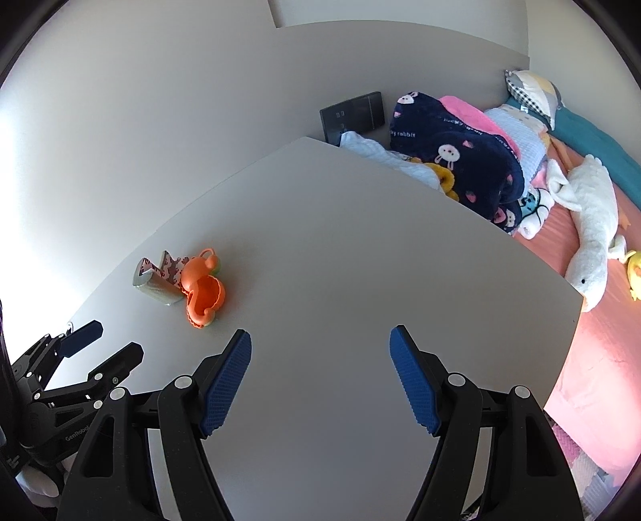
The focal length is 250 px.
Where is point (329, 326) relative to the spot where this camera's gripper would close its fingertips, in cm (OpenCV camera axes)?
(0.6, 0.9, 6.5)

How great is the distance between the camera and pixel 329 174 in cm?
31.4

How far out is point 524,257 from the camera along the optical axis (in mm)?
189

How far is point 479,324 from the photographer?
0.167 metres

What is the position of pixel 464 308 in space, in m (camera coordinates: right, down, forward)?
(0.120, 0.033, 0.178)

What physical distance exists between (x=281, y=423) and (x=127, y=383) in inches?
7.36

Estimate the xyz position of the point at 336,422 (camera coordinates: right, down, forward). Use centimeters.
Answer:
(1.1, 10.8, 15.0)

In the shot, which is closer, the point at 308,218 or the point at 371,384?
the point at 371,384

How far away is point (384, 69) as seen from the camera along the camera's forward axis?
0.397 meters

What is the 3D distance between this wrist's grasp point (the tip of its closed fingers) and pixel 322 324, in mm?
67

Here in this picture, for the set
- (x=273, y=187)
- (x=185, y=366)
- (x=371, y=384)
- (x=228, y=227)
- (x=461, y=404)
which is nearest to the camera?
(x=461, y=404)

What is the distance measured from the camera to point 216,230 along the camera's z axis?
0.291 m

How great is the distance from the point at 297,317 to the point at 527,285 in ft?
0.724

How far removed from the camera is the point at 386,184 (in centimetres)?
28.4

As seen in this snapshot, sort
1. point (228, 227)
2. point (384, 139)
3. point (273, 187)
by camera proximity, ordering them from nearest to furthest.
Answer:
point (228, 227), point (273, 187), point (384, 139)

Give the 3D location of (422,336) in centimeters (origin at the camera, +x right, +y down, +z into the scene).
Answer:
(7.9, 5.2, 17.4)

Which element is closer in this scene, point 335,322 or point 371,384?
point 371,384

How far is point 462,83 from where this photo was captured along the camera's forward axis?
0.589 metres

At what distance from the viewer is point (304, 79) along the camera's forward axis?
33.0cm

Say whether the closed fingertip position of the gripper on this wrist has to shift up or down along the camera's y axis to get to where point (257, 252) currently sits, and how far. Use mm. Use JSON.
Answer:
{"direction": "up", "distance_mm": 54}

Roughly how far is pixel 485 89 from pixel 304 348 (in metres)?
1.295

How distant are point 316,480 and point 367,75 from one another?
0.621 metres

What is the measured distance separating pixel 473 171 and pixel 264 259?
0.368 metres

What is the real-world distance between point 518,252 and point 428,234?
0.105 metres

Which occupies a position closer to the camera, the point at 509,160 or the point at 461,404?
the point at 461,404

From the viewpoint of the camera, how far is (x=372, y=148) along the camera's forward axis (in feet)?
1.431

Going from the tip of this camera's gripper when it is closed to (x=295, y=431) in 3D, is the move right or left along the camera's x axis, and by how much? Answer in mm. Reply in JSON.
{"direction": "left", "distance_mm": 20}
